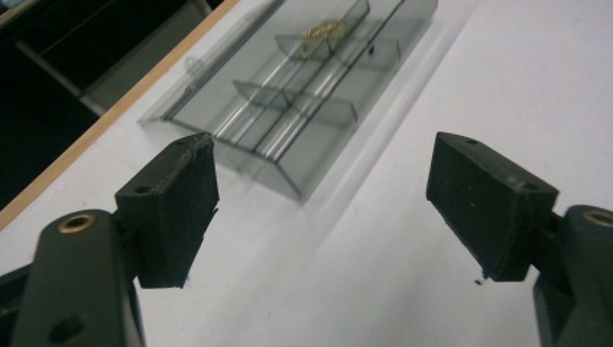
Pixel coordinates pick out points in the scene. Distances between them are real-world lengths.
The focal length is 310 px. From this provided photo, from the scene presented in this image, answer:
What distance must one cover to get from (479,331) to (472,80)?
14.6 centimetres

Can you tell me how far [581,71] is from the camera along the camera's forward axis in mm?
170

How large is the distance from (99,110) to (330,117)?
1.603 m

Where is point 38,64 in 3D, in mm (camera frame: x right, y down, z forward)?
(-1066, -435, 1234)

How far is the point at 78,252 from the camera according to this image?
0.201ft

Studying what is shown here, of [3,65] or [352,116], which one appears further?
[3,65]

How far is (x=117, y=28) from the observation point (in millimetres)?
1422

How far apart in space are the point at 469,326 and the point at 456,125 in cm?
10.8

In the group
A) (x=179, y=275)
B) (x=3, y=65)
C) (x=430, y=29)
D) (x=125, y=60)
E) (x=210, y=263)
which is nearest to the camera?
(x=179, y=275)

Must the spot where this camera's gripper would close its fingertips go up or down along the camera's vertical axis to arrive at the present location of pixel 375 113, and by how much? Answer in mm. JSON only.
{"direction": "up", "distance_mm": 36}

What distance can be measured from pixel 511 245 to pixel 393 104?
5.81 inches

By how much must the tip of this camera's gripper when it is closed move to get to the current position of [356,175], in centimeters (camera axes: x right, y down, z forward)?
(2.4, 0.6, 7.9)

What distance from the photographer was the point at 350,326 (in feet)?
0.459

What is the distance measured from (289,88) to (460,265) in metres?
0.186

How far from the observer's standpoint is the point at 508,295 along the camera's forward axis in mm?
124

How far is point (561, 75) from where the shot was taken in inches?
6.81

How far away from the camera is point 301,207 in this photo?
18.9 centimetres

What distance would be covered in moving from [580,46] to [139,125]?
37.1 centimetres

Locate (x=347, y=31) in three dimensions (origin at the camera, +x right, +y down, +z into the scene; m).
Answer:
(0.035, -0.124, 0.271)

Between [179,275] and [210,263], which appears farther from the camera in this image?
[210,263]

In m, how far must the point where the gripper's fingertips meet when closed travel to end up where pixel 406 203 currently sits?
0.076

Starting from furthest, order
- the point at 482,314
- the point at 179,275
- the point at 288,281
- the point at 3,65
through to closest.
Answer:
the point at 3,65 > the point at 288,281 > the point at 482,314 > the point at 179,275

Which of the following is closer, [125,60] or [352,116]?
[352,116]

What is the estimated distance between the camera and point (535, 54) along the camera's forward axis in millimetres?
189

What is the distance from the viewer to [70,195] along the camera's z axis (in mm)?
304

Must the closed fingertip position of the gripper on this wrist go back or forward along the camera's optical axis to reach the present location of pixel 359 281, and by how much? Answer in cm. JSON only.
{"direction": "forward", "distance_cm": 4.2}

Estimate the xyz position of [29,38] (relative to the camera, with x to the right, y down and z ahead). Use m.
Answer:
(-1.067, -0.522, 1.200)
